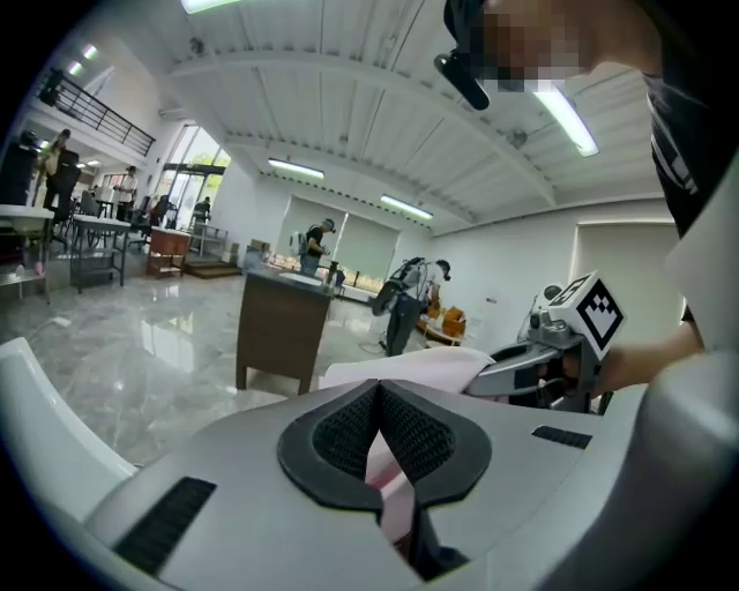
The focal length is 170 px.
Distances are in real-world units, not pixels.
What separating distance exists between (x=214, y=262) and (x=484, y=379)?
5056 mm

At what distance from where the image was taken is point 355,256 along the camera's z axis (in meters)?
4.98

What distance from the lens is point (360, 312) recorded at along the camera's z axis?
4.15m

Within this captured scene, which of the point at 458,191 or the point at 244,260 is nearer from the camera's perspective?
the point at 458,191

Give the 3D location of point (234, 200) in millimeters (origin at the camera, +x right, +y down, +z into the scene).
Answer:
(-4078, -2707, 3874)

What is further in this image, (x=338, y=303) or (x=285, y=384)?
(x=338, y=303)

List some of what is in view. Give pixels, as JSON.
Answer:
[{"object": "cloth", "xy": [392, 491]}]

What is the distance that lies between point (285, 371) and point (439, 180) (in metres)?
3.55

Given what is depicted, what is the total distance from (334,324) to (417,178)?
3070mm

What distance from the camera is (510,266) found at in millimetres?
2590

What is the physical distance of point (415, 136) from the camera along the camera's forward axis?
6.163 feet

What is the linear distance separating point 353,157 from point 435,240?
11.154 feet

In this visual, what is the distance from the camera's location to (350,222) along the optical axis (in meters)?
4.79

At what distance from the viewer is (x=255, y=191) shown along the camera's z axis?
402.0 centimetres

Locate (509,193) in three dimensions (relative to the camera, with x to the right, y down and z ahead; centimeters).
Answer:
(224.9, -168.7, 225.7)

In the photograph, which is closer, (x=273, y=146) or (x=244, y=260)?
(x=273, y=146)

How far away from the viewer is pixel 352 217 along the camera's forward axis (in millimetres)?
4774

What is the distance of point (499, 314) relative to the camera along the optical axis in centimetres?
260.7
